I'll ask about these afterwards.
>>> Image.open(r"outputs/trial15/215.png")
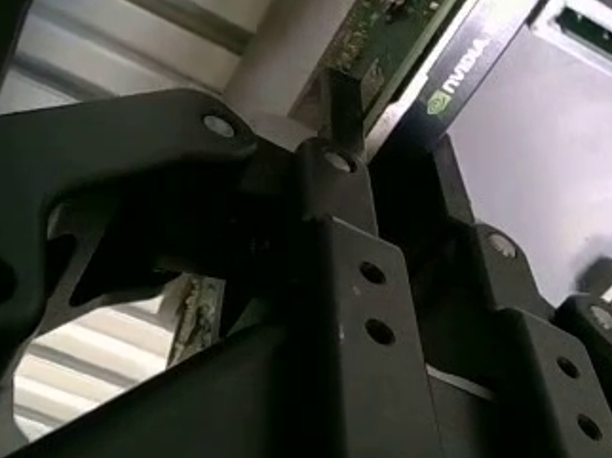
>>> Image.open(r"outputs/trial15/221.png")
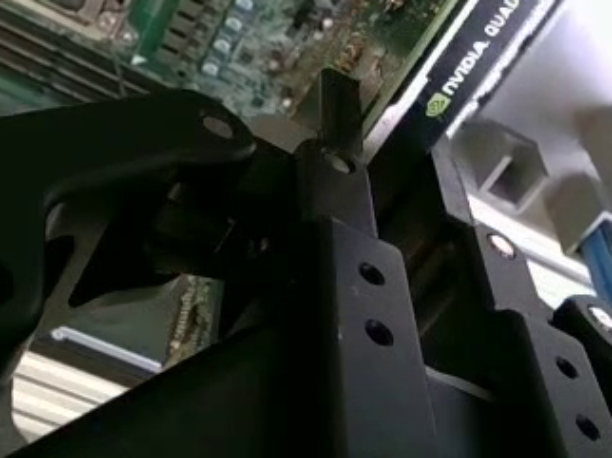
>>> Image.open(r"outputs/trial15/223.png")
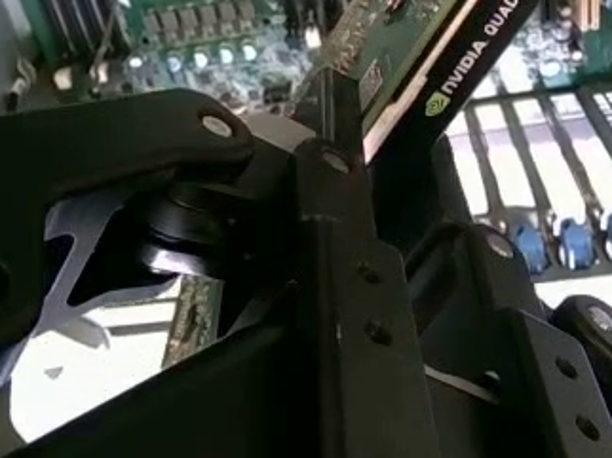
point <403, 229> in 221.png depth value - 5.2 in
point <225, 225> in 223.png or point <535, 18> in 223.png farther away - Point <535, 18> in 223.png
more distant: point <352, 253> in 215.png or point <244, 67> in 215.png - Point <244, 67> in 215.png
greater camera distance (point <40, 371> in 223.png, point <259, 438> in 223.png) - Point <40, 371> in 223.png
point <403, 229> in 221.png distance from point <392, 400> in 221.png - 2.4 in
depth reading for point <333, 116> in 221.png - 5.2 in
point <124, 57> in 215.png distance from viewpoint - 9.1 in
